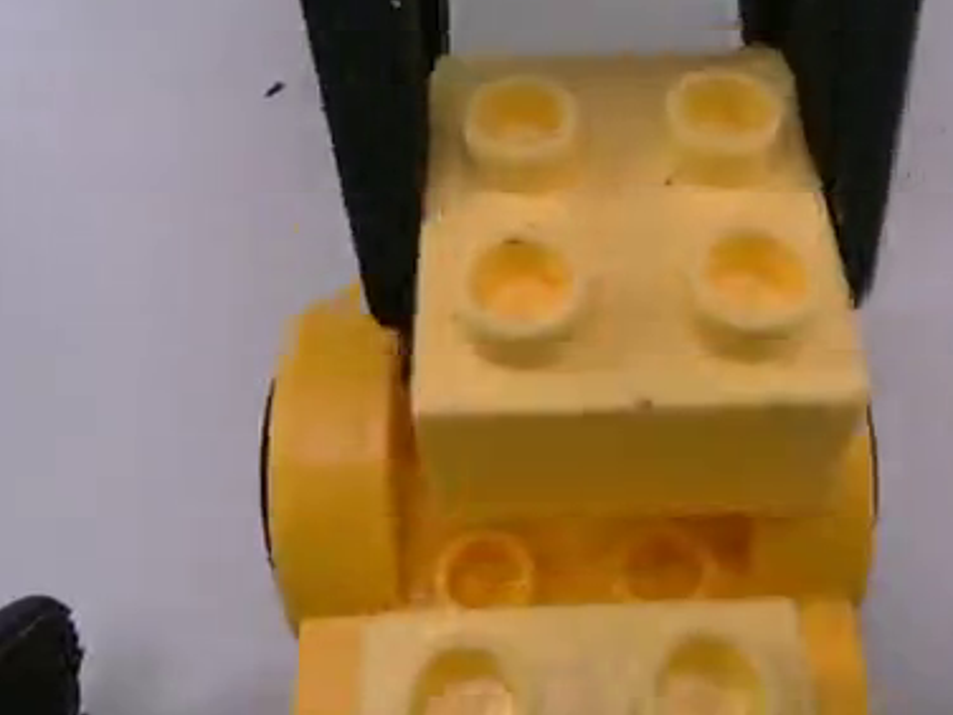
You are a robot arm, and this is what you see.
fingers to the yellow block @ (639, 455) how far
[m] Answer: I'd put it at 0.033 m.
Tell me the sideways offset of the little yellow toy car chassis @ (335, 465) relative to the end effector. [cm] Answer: 2.0 cm to the left, roughly.
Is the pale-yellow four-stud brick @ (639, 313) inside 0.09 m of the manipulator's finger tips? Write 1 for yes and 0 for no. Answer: 1
